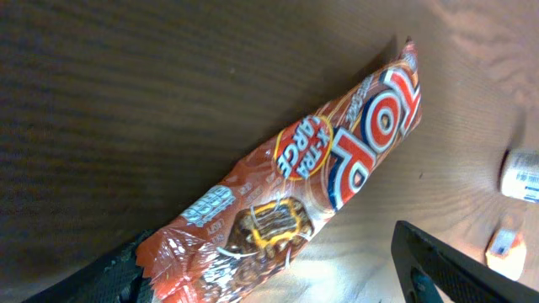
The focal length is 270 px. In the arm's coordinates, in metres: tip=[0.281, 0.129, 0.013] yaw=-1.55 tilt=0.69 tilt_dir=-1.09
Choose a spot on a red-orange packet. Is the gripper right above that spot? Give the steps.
Red-orange packet: at (234, 239)
Going straight down, the gripper lands at: (253, 241)
Gap right in the picture ≈ -0.008 m
Gap up in the picture ≈ 0.003 m
Picture right, in the arm's axes = (cos(yaw), sin(yaw)) = (cos(-1.55), sin(-1.55)) = (0.021, -1.000)
Picture up, in the arm's axes = (-sin(yaw), cos(yaw)) = (1.000, 0.021)
Move = gap right * picture right + gap up * picture up = -0.008 * (0.021, -1.000) + 0.003 * (1.000, 0.021) = (0.003, 0.008) m
Target = tip + move = (0.281, 0.129) + (0.003, 0.008) = (0.284, 0.137) m
Distance to move = sqrt(0.003^2 + 0.008^2) = 0.009 m
Lined up (within 0.02 m)? 0.009 < 0.02, so yes
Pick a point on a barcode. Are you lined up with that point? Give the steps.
Barcode: at (528, 178)
Going straight down, the gripper lands at: (253, 241)
Gap right in the picture ≈ 0.418 m
Gap up in the picture ≈ -0.037 m (as if seen from straight overhead; perspective puts the point's pixel above the landing spot)
Picture right, in the arm's axes = (cos(yaw), sin(yaw)) = (cos(-1.55), sin(-1.55)) = (0.021, -1.000)
Picture up, in the arm's axes = (-sin(yaw), cos(yaw)) = (1.000, 0.021)
Move = gap right * picture right + gap up * picture up = 0.418 * (0.021, -1.000) + (-0.037) * (1.000, 0.021) = (-0.028, -0.419) m
Target = tip + move = (0.281, 0.129) + (-0.028, -0.419) = (0.253, -0.290) m
Distance to move = sqrt((-0.028)^2 + (-0.419)^2) = 0.420 m
Lined up (within 0.02 m)? 0.420 >= 0.02, so no
